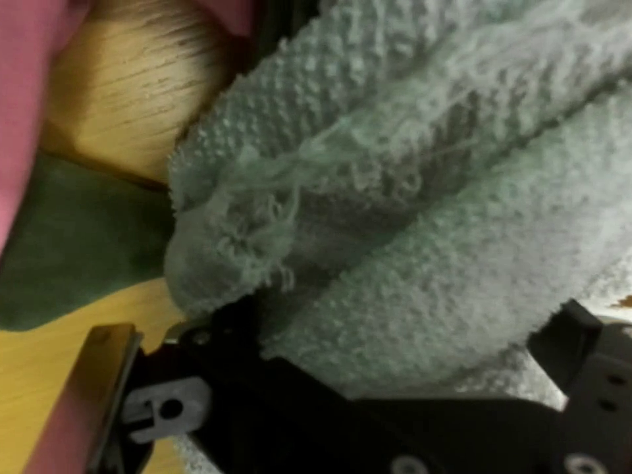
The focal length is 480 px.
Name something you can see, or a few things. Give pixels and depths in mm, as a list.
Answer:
- crumpled grey-white towel (435, 251): 104 mm
- dark green cloth (80, 244): 155 mm

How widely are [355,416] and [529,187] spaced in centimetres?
5.6

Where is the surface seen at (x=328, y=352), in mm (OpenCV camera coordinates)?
(3, 27, 111)

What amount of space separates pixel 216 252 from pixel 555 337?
9.0cm

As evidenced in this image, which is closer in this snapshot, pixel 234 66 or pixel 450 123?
pixel 450 123

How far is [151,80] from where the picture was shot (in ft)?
0.49

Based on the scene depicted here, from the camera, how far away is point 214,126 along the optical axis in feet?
0.40

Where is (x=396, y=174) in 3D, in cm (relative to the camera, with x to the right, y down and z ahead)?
(1.8, -1.4, 10.7)

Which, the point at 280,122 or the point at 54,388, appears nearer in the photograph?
the point at 280,122

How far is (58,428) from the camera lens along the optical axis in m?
0.08

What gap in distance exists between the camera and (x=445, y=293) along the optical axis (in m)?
0.10

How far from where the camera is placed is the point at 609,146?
0.309 ft

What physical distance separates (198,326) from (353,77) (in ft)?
0.22

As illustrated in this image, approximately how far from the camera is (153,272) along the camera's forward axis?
169 millimetres

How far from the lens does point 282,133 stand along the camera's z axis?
0.370 feet

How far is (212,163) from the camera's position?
123 millimetres

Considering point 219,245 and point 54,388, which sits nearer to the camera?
point 219,245

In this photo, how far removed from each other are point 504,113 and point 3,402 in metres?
0.21
